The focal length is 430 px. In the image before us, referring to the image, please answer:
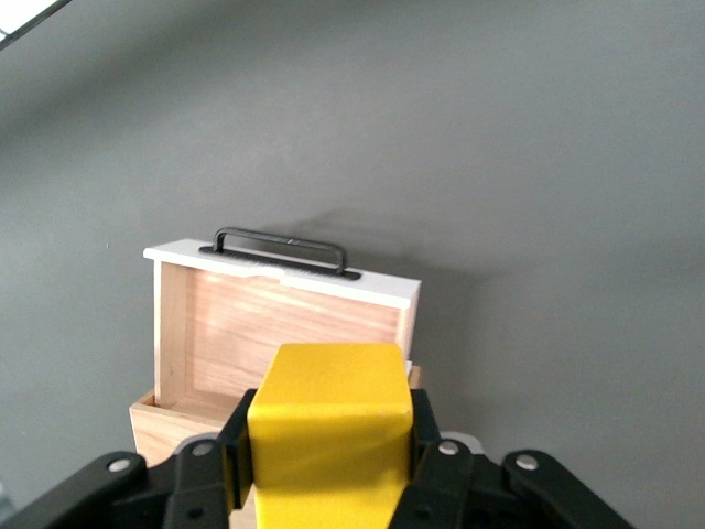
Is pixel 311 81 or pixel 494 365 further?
pixel 494 365

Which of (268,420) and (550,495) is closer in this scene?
(550,495)

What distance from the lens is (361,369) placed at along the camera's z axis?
0.150 metres

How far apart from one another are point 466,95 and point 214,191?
0.374 m

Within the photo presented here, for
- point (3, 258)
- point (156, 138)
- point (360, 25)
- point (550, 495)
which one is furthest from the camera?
point (3, 258)

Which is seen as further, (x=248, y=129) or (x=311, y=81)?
(x=248, y=129)

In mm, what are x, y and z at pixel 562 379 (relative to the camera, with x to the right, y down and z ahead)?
(285, 156, 584)

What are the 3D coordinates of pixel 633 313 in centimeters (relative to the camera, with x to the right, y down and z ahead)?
(35.2, 6.0, 53.5)

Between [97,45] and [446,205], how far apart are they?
1.791 feet

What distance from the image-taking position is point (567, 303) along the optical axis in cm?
55.2

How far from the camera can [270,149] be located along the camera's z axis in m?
0.588

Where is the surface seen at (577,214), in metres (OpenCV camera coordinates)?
(0.271, -0.063, 0.516)

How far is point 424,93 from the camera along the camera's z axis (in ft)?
1.698

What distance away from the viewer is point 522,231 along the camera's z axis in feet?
1.768

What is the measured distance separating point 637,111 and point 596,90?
50mm

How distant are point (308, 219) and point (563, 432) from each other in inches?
18.69

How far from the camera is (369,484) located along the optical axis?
130 millimetres

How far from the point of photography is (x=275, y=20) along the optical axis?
534 mm

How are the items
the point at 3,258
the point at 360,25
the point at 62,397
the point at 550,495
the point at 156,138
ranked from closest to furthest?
1. the point at 550,495
2. the point at 360,25
3. the point at 156,138
4. the point at 3,258
5. the point at 62,397

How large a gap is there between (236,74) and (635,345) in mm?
633

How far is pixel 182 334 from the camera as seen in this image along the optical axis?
566 mm

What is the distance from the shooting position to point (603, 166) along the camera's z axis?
0.493 m

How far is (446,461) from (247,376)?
0.500 metres
